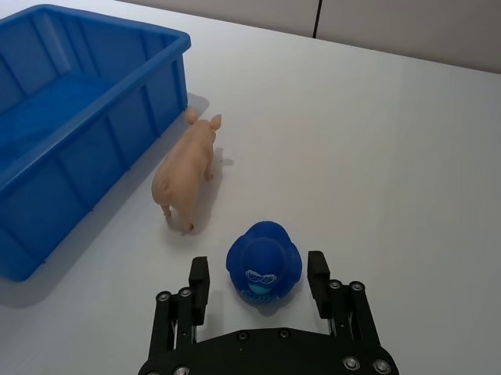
Would the deep blue doll near [264, 262] go between two walls 20 millimetres apart? Answer: no
Let me know the depth of the white table near [375, 141]. A rough figure will do. Answer in a sentence. Answer: From the look of it, the white table near [375, 141] is 299 millimetres from the camera.
Find the distance between the deep blue doll near [264, 262] and the camera. A rough figure will do. Answer in a sentence. Answer: From the look of it, the deep blue doll near [264, 262] is 162 millimetres from the camera.
